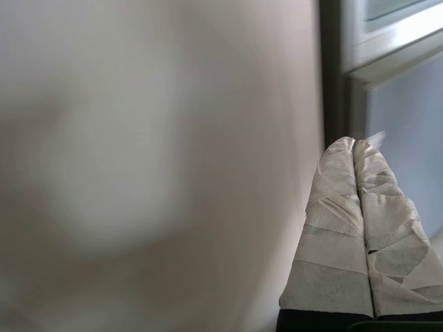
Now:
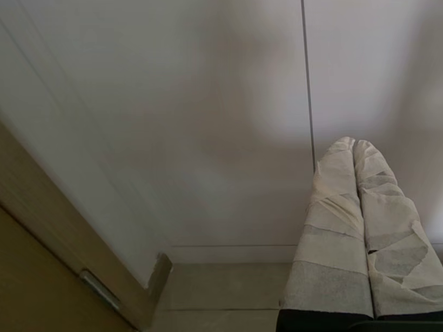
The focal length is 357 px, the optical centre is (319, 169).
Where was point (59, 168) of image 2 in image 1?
out of view
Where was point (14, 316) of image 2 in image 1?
out of view
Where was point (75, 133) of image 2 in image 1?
out of view
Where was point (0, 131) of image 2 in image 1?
out of view
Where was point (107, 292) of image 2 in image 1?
out of view
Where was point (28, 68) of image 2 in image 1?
out of view
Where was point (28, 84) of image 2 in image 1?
out of view
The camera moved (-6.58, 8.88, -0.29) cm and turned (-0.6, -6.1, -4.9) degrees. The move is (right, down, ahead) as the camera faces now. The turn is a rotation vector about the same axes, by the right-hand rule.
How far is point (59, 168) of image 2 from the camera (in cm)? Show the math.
In image 1: out of view, so can't triangulate
Estimated depth ≈ 66.6 cm
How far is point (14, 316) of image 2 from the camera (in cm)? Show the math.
In image 1: out of view, so can't triangulate
Estimated depth ≈ 56.9 cm
